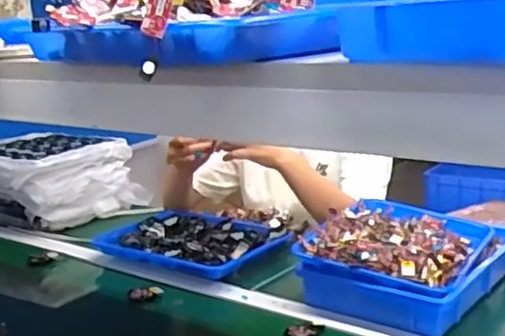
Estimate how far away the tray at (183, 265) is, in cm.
122.8
